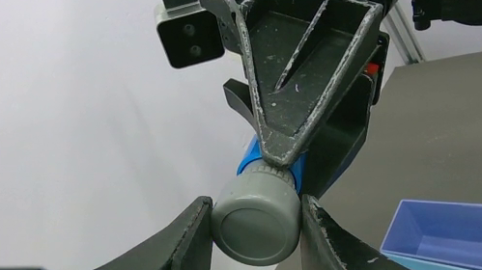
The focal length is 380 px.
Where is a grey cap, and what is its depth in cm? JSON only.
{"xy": [255, 214], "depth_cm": 12.7}
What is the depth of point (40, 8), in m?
0.40
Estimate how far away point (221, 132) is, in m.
0.54
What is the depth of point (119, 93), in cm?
45.2
